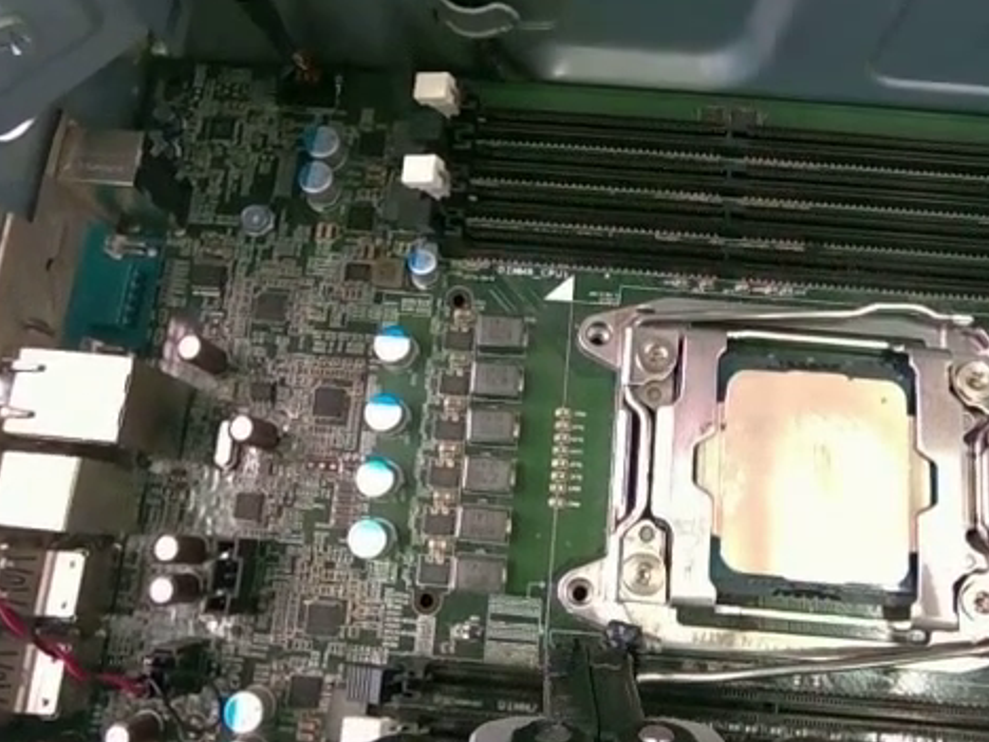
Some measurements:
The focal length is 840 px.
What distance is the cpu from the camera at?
roughly 0.175 meters
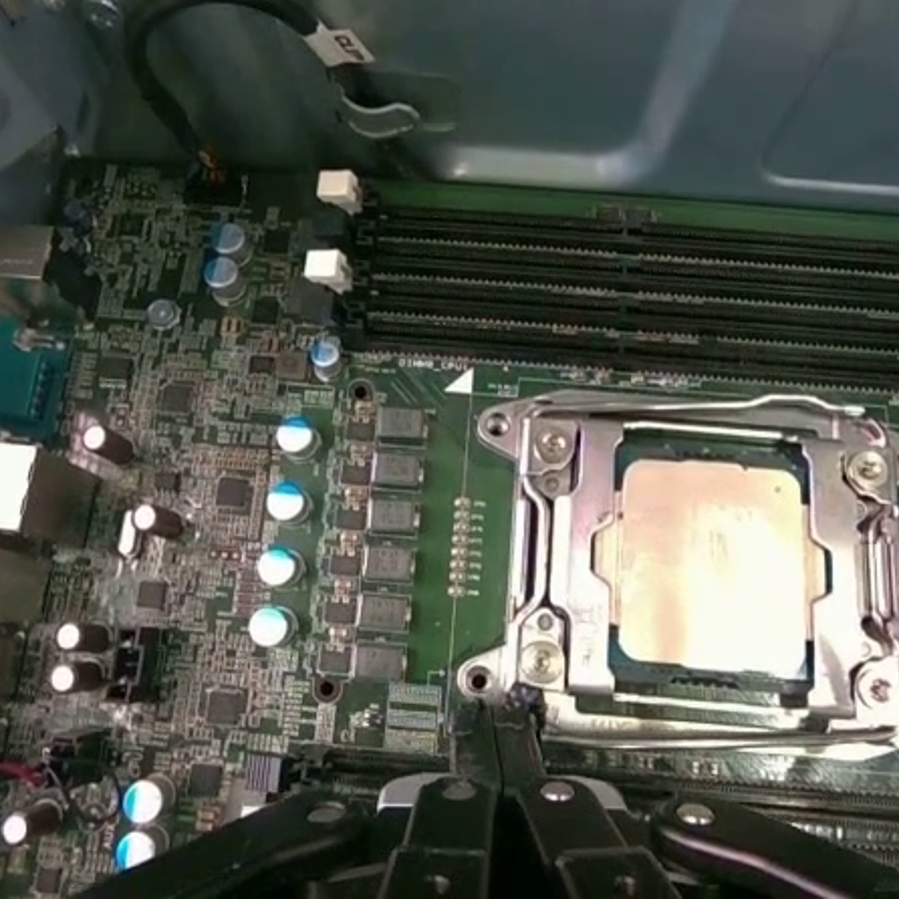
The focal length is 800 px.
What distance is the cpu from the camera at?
roughly 0.169 meters
